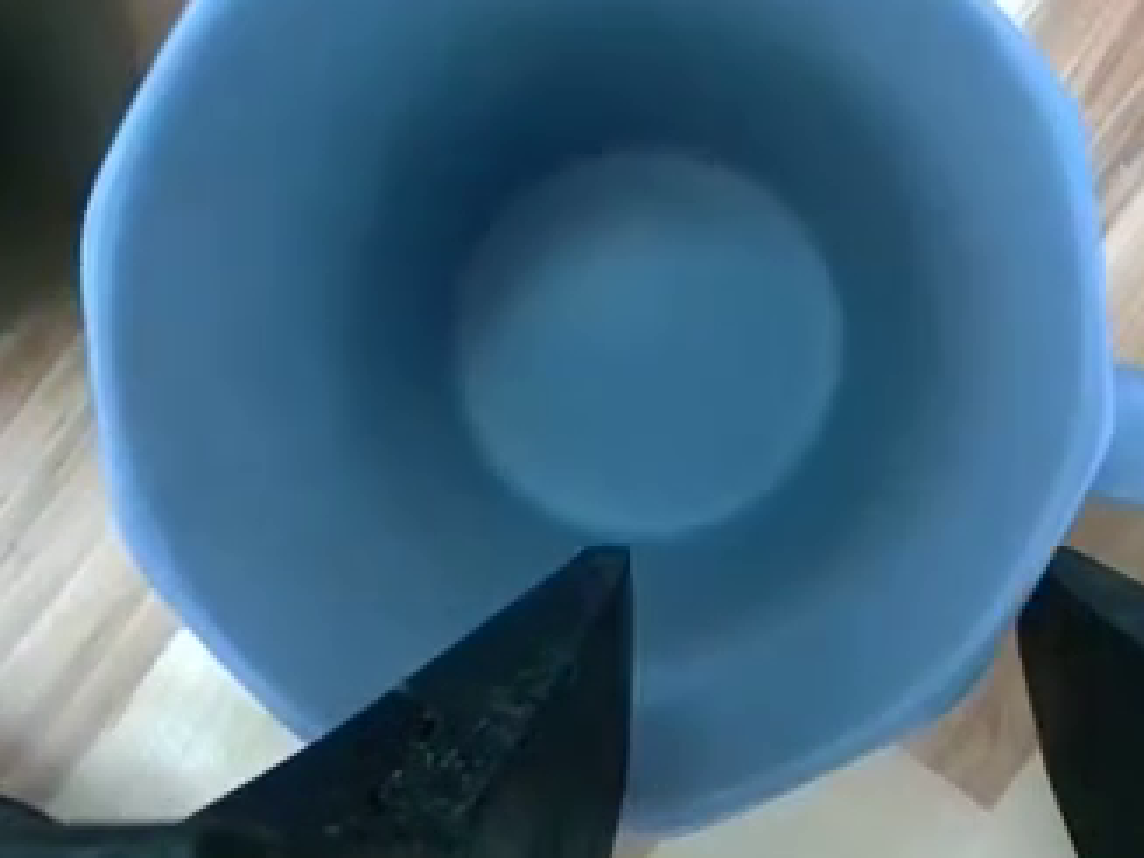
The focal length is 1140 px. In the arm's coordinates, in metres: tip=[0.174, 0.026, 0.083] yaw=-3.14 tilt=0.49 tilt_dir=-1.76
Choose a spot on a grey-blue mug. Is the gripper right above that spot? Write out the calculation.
Grey-blue mug: at (592, 341)
Going straight down, the gripper lands at: (821, 599)
Offset right in the image: about -0.024 m
Offset up in the image: about 0.032 m
Image right, in the arm's axes = (cos(yaw), sin(yaw)) = (cos(-3.14), sin(-3.14)) = (-1.000, -0.002)
Image up, in the arm's axes = (-sin(yaw), cos(yaw)) = (0.002, -1.000)
Move = offset right * image right + offset up * image up = -0.024 * (-1.000, -0.002) + 0.032 * (0.002, -1.000) = (0.024, -0.032) m
Goal = tip + move = (0.174, 0.026) + (0.024, -0.032) = (0.198, -0.006) m
Length of the move = sqrt(0.024^2 + (-0.032)^2) = 0.040 m
Lined up (within 0.02 m)? 0.040 >= 0.02, so no
